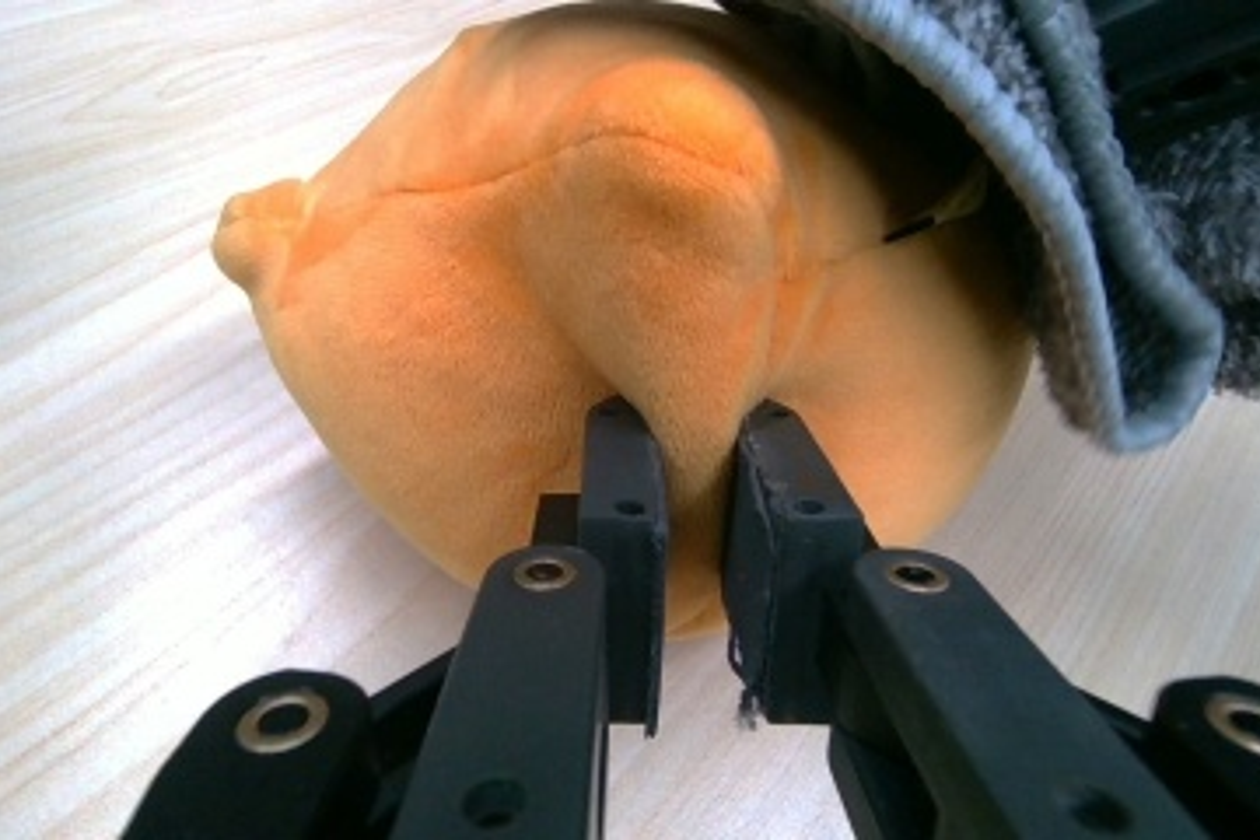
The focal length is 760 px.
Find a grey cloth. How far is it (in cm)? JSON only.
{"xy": [1191, 250], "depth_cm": 11.3}
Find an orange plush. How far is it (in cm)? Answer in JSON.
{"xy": [600, 218], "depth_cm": 8.8}
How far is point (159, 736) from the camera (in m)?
0.138
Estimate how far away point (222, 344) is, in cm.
18.7
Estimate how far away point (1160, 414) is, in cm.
10.8
